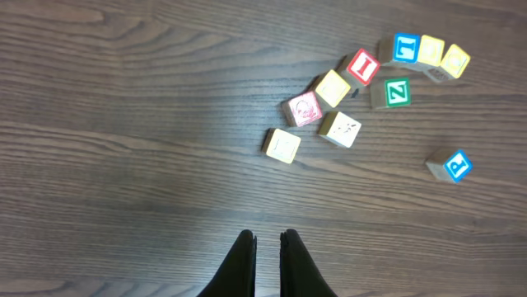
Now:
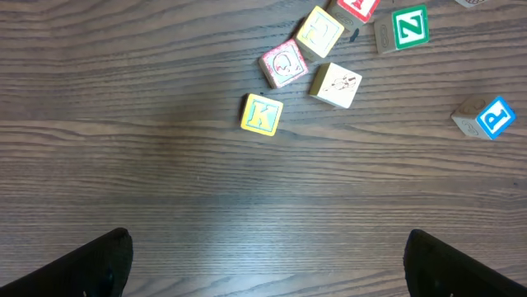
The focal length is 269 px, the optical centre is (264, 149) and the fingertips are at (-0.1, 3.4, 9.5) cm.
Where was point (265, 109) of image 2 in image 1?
[287, 141]
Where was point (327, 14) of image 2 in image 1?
[338, 76]
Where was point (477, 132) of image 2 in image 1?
[444, 176]
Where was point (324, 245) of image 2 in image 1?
[320, 263]
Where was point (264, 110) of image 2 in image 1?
[286, 142]
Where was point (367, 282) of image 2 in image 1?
out of view
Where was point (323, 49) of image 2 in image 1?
[333, 100]
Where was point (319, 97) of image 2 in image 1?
[327, 137]
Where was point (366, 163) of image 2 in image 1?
[358, 194]
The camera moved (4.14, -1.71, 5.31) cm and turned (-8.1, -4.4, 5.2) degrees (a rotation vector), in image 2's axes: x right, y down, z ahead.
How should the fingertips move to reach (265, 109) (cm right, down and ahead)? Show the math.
Match in image 1: (287, 141)
Lens distortion: small
With the camera's turn undone = (287, 141) rotated by (8.1, 4.4, -5.2) degrees = (306, 99)
Shift in x = 306 - 265 = 41 px
Pixels from centre = 306 - 264 = 42 px
Depth = (focal length * move right - pixels from centre * move ahead) / shift = (269 * 4.14 - 42 * 5.31) / 41 = (1113.66 - 223.02) / 41 = 890.64 / 41 = 21.7 cm
Right of the camera = (x - centre x) * depth / focal length = (265 - 264) * 21.7 / 269 = 0.1 cm
Down from the camera = (y - centre y) * depth / focal length = (109 - 149) * 21.7 / 269 = -3.2 cm
From the fingertips = (right, down, depth) - fingertips = (0.1, -3.2, 21.7) - (-0.1, 3.4, 9.5) = (0.2, -6.6, 12.2) cm
If I closed now, would that point be between the fingertips? no
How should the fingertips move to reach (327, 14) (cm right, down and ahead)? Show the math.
Match in image 1: (338, 76)
Lens distortion: small
With the camera's turn undone = (338, 76) rotated by (8.1, 4.4, -5.2) degrees = (356, 23)
Shift in x = 356 - 327 = 29 px
Pixels from centre = 356 - 264 = 92 px
Depth = (focal length * move right - pixels from centre * move ahead) / shift = (269 * 4.14 - 92 * 5.31) / 29 = (1113.66 - 488.52) / 29 = 625.14 / 29 = 21.6 cm
Right of the camera = (x - centre x) * depth / focal length = (327 - 264) * 21.6 / 269 = 5.1 cm
Down from the camera = (y - centre y) * depth / focal length = (14 - 149) * 21.6 / 269 = -10.8 cm
From the fingertips = (right, down, depth) - fingertips = (5.1, -10.8, 21.6) - (-0.1, 3.4, 9.5) = (5.2, -14.2, 12.1) cm
If I closed now, would that point be between the fingertips? no
